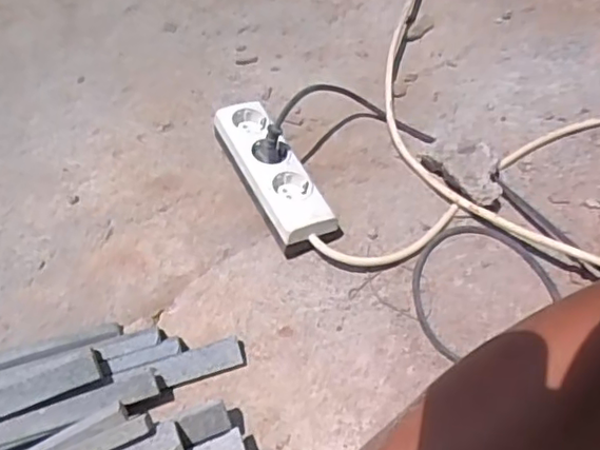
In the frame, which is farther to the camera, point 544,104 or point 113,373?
point 544,104

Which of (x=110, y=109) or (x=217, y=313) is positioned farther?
(x=110, y=109)

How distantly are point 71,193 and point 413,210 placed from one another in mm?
386

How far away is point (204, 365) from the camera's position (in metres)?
0.569

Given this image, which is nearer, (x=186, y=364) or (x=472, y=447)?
(x=472, y=447)

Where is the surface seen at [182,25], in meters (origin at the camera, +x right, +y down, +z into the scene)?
(-0.163, -0.277, 0.885)

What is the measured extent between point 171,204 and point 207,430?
276 millimetres

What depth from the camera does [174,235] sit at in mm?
669

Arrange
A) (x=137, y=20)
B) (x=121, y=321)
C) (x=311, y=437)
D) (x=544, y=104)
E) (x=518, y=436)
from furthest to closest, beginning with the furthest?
(x=137, y=20)
(x=544, y=104)
(x=121, y=321)
(x=311, y=437)
(x=518, y=436)

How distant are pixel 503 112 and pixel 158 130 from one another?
0.413 meters

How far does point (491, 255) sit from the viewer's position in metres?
0.638

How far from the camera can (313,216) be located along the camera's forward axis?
620mm

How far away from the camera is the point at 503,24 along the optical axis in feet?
2.769

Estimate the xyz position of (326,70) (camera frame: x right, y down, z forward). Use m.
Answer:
(0.034, -0.198, 0.813)

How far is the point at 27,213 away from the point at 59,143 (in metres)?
0.103

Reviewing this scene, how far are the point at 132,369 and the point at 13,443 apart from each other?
112 mm

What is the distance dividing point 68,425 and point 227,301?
18.4 cm

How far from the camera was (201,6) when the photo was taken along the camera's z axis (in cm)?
90.2

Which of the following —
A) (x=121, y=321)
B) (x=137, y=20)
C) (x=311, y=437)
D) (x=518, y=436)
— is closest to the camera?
(x=518, y=436)

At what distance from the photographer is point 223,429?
50.7cm

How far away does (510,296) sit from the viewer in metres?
0.608

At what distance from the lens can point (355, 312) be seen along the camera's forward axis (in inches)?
24.00

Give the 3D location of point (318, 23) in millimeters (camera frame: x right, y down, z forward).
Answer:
(26, -274, 869)
